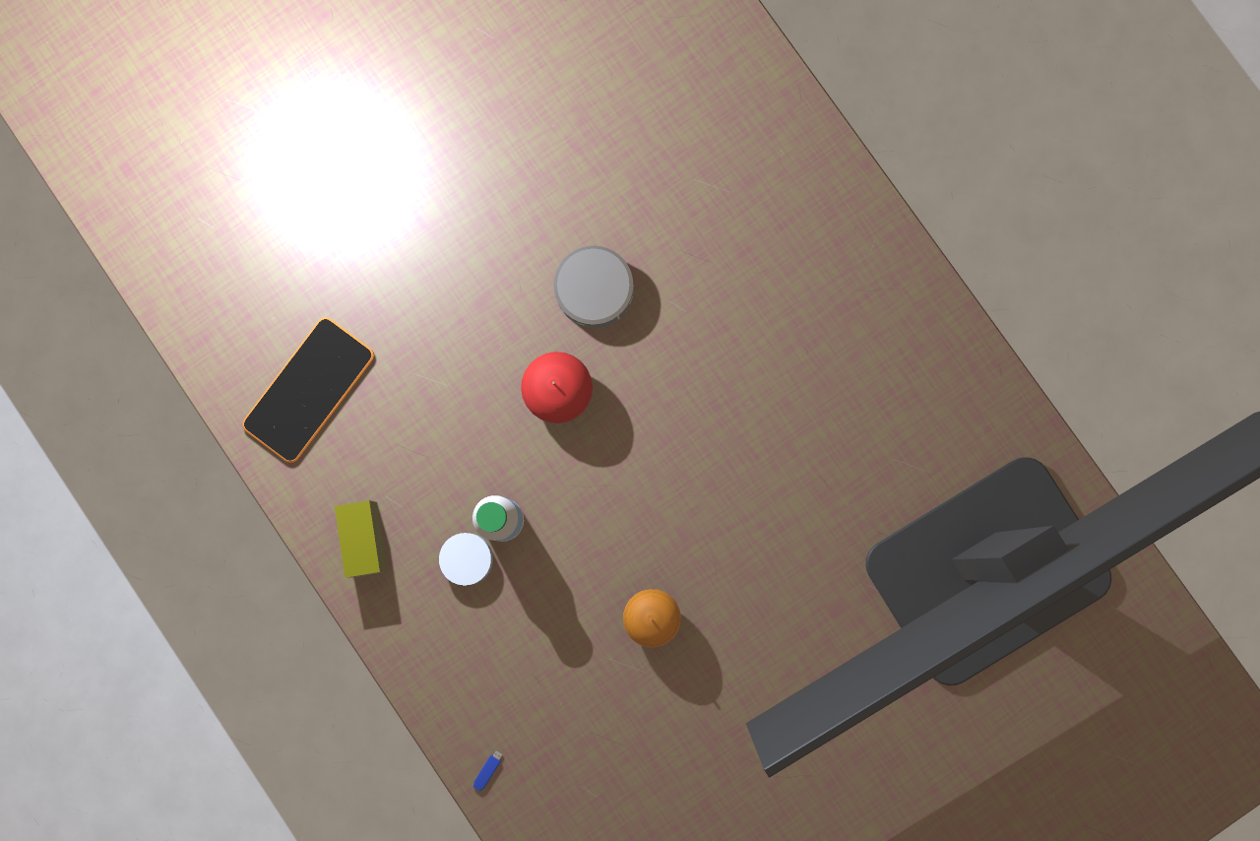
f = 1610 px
1. For the plug at (487, 771) and the monitor at (1005, 584), which is farther from the camera?
the plug
2. i need the depth for the bottle at (498, 518)
1.62 meters
3. Depth of the can at (594, 287) from the viewer?
1.71 meters
4. Is the spot at pixel (1183, 294) nearer than 1 meter to the camera or not?
no
